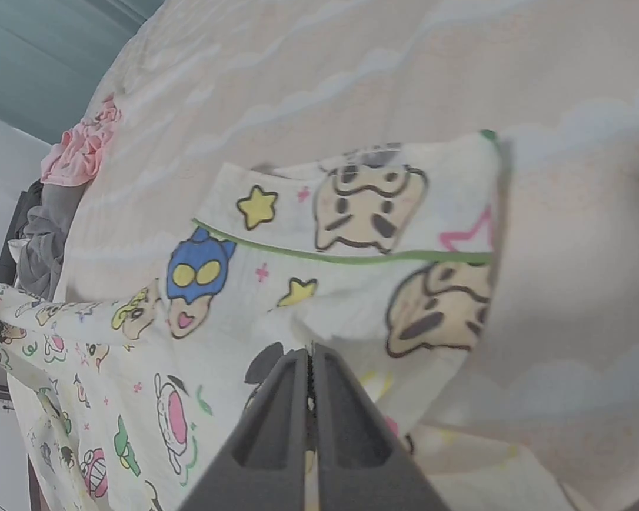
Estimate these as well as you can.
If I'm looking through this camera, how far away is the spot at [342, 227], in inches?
4.6
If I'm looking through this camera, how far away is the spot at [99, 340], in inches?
7.3
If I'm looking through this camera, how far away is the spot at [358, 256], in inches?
4.3
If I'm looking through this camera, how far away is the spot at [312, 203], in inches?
5.0
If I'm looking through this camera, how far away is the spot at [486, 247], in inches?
3.4
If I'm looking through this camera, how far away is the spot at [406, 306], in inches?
3.6
